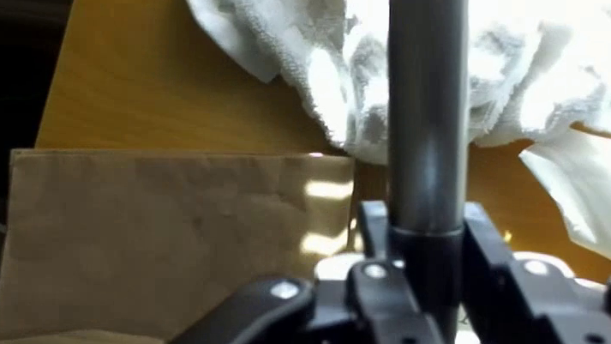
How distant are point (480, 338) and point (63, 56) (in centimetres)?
26.6

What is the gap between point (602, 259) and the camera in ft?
0.92

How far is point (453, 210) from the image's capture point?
0.478 ft

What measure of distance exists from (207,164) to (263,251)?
0.05 meters

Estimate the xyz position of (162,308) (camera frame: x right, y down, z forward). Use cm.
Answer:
(-6.7, 6.3, 29.4)

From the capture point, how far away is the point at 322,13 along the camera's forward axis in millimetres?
292

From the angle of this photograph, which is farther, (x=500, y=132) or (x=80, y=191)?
(x=80, y=191)

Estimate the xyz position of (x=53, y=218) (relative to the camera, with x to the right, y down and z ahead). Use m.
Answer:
(-0.121, 0.022, 0.304)

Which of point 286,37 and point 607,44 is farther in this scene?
point 286,37

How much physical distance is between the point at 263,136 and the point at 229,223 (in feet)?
0.15

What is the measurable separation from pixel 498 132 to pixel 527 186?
33 mm

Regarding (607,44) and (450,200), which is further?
(607,44)

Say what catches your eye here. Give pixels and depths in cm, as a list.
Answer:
- crumpled white towel (272, 16): 29.5 cm
- brown paper bag (170, 239): 29.8 cm

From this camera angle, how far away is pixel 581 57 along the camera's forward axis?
0.850 ft

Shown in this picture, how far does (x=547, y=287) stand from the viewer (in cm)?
12.0

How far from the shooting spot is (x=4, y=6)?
1.09 m

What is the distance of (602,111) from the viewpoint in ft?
0.87

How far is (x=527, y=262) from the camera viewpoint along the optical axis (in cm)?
13.0
